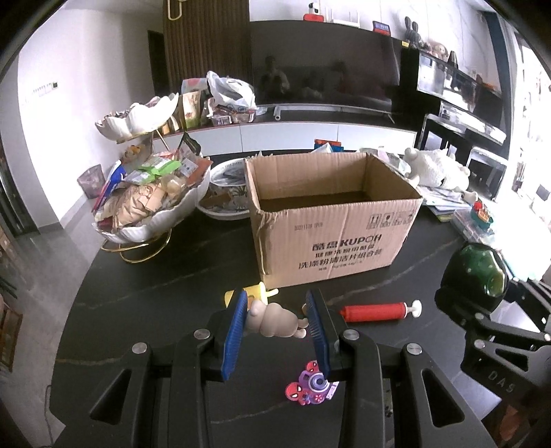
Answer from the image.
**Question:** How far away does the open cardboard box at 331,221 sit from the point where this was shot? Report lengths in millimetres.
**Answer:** The z-distance from the camera to the open cardboard box at 331,221 is 237mm.

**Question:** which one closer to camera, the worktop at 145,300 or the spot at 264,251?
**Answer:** Depth-wise, of the worktop at 145,300 and the spot at 264,251, the nearer is the spot at 264,251.

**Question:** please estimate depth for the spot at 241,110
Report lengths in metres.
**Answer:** The depth of the spot at 241,110 is 1.239m.

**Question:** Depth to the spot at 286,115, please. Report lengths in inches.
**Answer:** The spot at 286,115 has a depth from the camera of 51.7in.

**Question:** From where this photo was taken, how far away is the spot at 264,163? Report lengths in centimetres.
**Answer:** Along the camera's viewing axis, the spot at 264,163 is 32.6cm out.

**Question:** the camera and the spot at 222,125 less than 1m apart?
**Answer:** no

